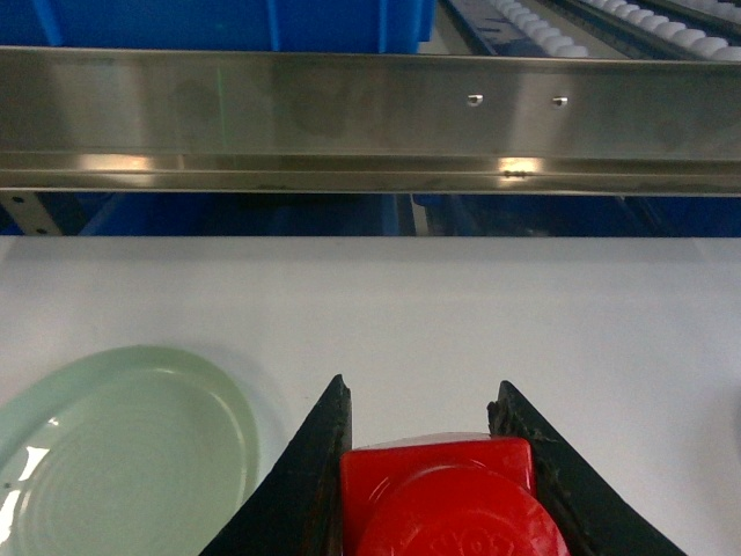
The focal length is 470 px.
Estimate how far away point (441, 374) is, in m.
0.34
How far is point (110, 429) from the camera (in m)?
0.30
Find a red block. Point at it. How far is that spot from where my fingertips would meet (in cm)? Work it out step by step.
Where the fingertips would meet: at (420, 393), depth ≈ 10.1 cm
Red block: at (448, 495), depth ≈ 6.5 cm
Ahead = object depth - fingertip depth = 6.5 - 10.1 = -3.6 cm
Right of the fingertips ≈ 0.1 cm
Down from the fingertips ≈ 0.6 cm
Straight-line distance = √(ahead² + right² + down²) = √((-3.6)² + 0.1² + 0.6²) = 3.7 cm
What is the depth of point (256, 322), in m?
0.36
